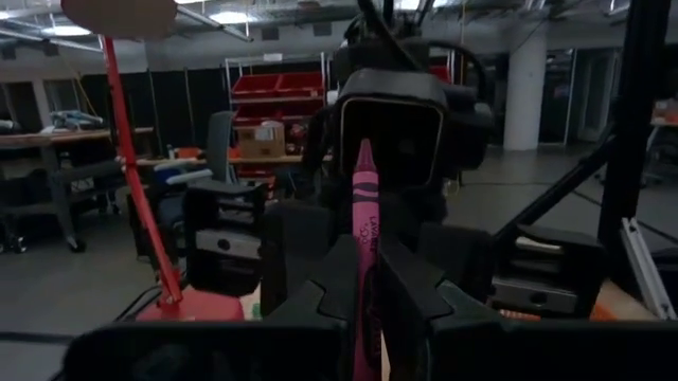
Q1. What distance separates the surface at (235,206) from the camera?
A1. Maybe 172 mm.

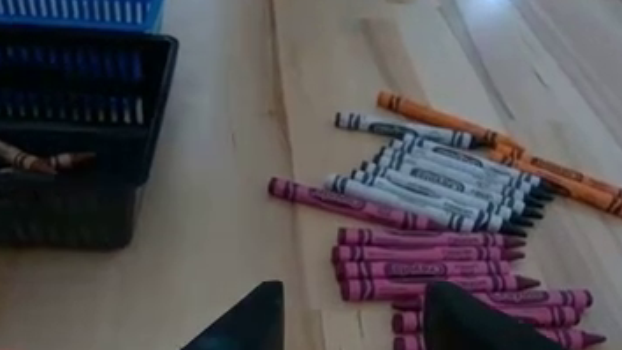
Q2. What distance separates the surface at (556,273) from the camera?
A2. Maybe 269 mm.

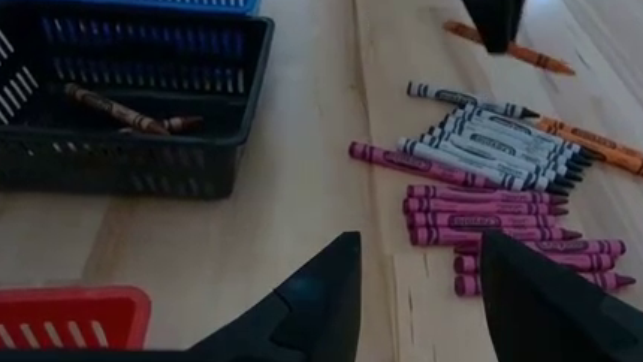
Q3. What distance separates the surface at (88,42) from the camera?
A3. Maybe 298 mm.

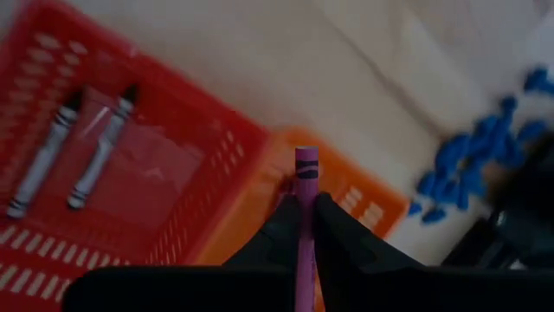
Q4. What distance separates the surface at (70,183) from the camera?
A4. Maybe 174 mm.

